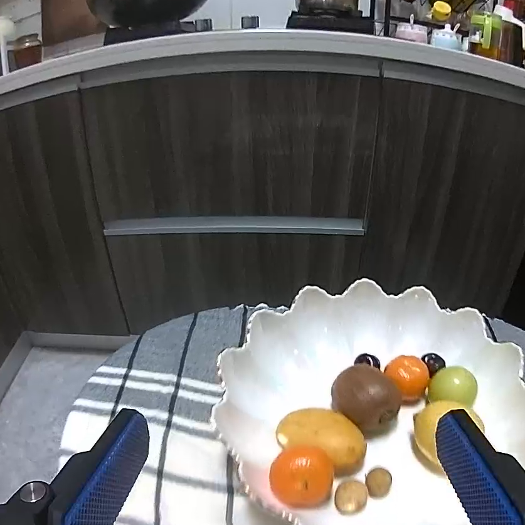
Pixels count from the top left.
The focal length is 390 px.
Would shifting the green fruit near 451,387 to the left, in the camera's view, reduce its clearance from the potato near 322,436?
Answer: Yes.
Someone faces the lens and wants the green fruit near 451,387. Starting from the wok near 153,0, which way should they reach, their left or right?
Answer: Left.
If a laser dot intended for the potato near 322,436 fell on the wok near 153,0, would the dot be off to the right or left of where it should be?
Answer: Left.
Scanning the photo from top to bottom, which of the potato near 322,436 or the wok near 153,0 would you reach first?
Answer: The wok.
